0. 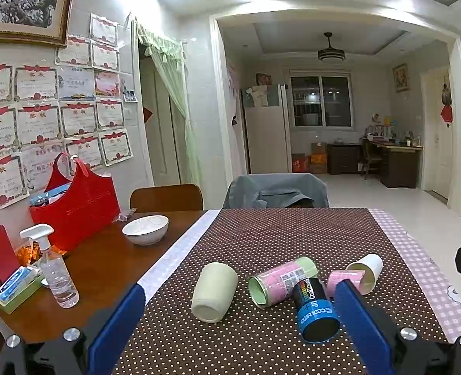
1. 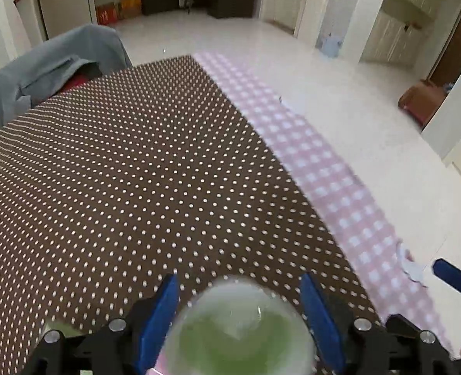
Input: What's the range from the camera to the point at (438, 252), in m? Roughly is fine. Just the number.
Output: 1.1
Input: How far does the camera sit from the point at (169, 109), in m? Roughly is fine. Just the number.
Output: 0.3
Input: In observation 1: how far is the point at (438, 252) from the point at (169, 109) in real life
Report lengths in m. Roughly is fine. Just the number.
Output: 1.7
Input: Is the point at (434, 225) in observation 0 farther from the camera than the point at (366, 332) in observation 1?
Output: Yes.
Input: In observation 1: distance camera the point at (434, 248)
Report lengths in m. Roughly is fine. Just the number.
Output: 1.1
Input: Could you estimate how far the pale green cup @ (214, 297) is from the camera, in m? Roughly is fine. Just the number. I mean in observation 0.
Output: 0.4
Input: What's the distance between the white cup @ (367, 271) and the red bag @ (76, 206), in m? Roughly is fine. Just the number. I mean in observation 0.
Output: 1.0
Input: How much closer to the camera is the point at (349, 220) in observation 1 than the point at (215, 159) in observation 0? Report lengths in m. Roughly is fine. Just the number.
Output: 2.4
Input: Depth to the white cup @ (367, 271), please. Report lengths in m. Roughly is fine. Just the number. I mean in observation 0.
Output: 0.4
